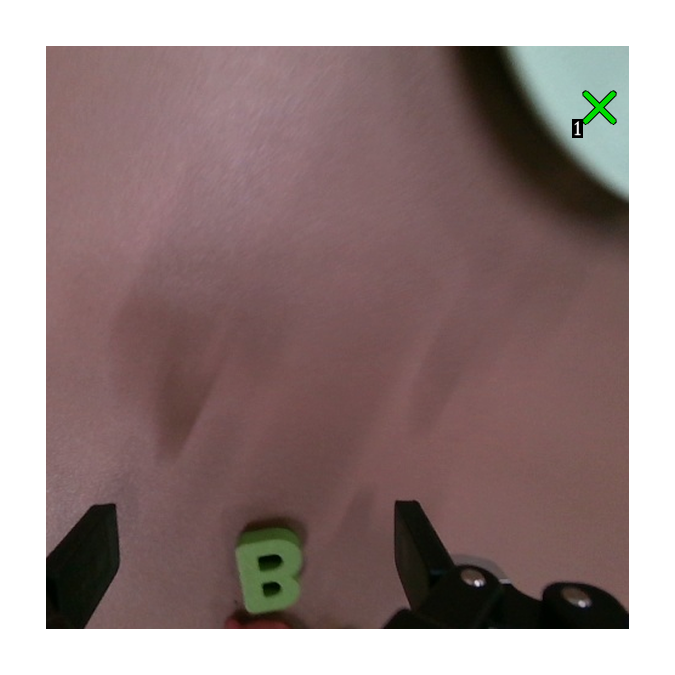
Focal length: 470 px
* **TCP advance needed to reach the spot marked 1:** 1.4 cm
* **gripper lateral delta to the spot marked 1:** Right by 12.0 cm
